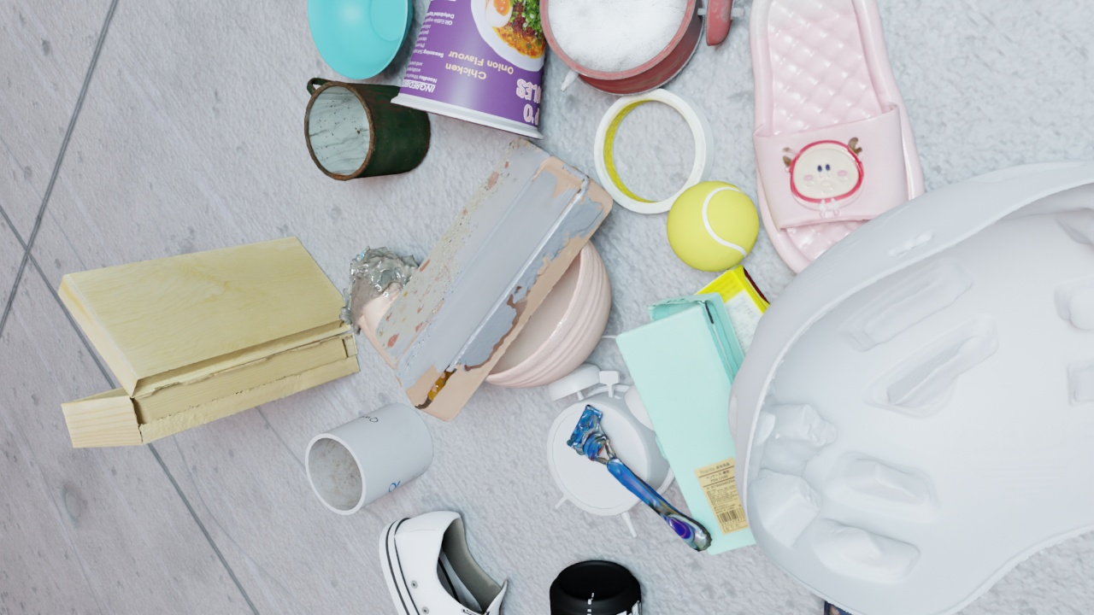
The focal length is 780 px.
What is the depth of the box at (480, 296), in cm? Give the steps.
Endpoints: (577, 169), (407, 398)
Physical size ≈ 22.8 cm
Size in pixels = sqrt((577 - 407)^2 + (398 - 169)^2) = 285 px
Distance from the camera = focal length * physical size / size in pixels = 780 * 22.8 / 285 = 62.4 cm
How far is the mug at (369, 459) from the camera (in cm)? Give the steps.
Endpoints: (309, 483), (429, 431)
Physical size ≈ 13.5 cm
Size in pixels = sqrt((429 - 309)^2 + (483 - 431)^2) = 131 px
Distance from the camera = focal length * physical size / size in pixels = 780 * 13.5 / 131 = 80.4 cm
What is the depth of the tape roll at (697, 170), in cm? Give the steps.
Endpoints: (653, 90), (653, 214)
Physical size ≈ 9.5 cm
Size in pixels = 214 - 90 = 124 px
Distance from the camera = focal length * physical size / size in pixels = 780 * 9.5 / 124 = 59.8 cm
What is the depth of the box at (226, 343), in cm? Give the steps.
Endpoints: (61, 406), (357, 354)
Physical size ≈ 29.3 cm
Size in pixels = sqrt((357 - 61)^2 + (406 - 354)^2) = 301 px
Distance from the camera = focal length * physical size / size in pixels = 780 * 29.3 / 301 = 75.9 cm
